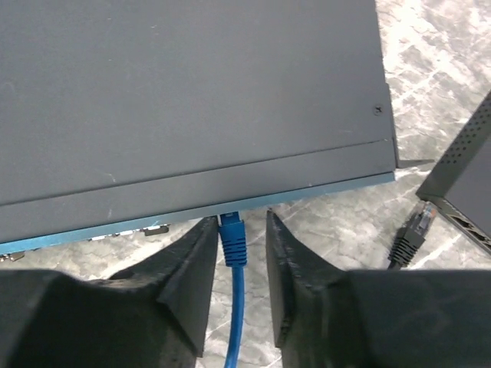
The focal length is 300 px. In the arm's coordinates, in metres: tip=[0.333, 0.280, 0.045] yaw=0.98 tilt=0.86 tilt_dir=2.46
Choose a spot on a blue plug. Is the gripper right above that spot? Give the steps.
Blue plug: at (232, 239)
Spot straight below the gripper: (240, 219)
Gap right in the picture ≈ -0.004 m
Gap up in the picture ≈ -0.010 m
Picture right, in the arm's axes = (cos(yaw), sin(yaw)) = (cos(0.98), sin(0.98)) = (0.557, 0.830)
Picture up, in the arm's axes = (-sin(yaw), cos(yaw)) = (-0.830, 0.557)
Move = gap right × picture right + gap up × picture up = -0.004 × (0.557, 0.830) + (-0.010) × (-0.830, 0.557) = (0.006, -0.009) m
Target = tip + move = (0.333, 0.280) + (0.006, -0.009) = (0.339, 0.271) m
Distance to move = √(0.006² + (-0.009)²) = 0.011 m
Lined up (within 0.02 m)? 0.011 < 0.02, so yes
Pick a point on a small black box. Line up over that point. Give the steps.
Small black box: at (464, 184)
Spot straight below the gripper: (240, 219)
Gap right in the picture ≈ 0.127 m
Gap up in the picture ≈ 0.017 m
Picture right, in the arm's axes = (cos(yaw), sin(yaw)) = (cos(0.98), sin(0.98)) = (0.557, 0.830)
Picture up, in the arm's axes = (-sin(yaw), cos(yaw)) = (-0.830, 0.557)
Move = gap right × picture right + gap up × picture up = 0.127 × (0.557, 0.830) + 0.017 × (-0.830, 0.557) = (0.057, 0.115) m
Target = tip + move = (0.333, 0.280) + (0.057, 0.115) = (0.390, 0.395) m
Distance to move = √(0.057² + 0.115²) = 0.128 m
Lined up already (within 0.02 m)? 0.128 ≥ 0.02, so no
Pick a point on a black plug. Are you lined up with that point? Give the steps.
Black plug: at (410, 234)
Spot straight below the gripper: (240, 219)
Gap right in the picture ≈ 0.105 m
Gap up in the picture ≈ -0.014 m
Picture right, in the arm's axes = (cos(yaw), sin(yaw)) = (cos(0.98), sin(0.98)) = (0.557, 0.830)
Picture up, in the arm's axes = (-sin(yaw), cos(yaw)) = (-0.830, 0.557)
Move = gap right × picture right + gap up × picture up = 0.105 × (0.557, 0.830) + (-0.014) × (-0.830, 0.557) = (0.070, 0.079) m
Target = tip + move = (0.333, 0.280) + (0.070, 0.079) = (0.403, 0.359) m
Distance to move = √(0.070² + 0.079²) = 0.106 m
Lined up (within 0.02 m)? 0.106 ≥ 0.02, so no
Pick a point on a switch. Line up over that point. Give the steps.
Switch: at (192, 92)
Spot straight below the gripper: (240, 219)
Gap right in the picture ≈ -0.023 m
Gap up in the picture ≈ 0.059 m
Picture right, in the arm's axes = (cos(yaw), sin(yaw)) = (cos(0.98), sin(0.98)) = (0.557, 0.830)
Picture up, in the arm's axes = (-sin(yaw), cos(yaw)) = (-0.830, 0.557)
Move = gap right × picture right + gap up × picture up = -0.023 × (0.557, 0.830) + 0.059 × (-0.830, 0.557) = (-0.062, 0.014) m
Target = tip + move = (0.333, 0.280) + (-0.062, 0.014) = (0.271, 0.294) m
Distance to move = √((-0.062)² + 0.014²) = 0.064 m
Lined up already (within 0.02 m)? 0.064 ≥ 0.02, so no
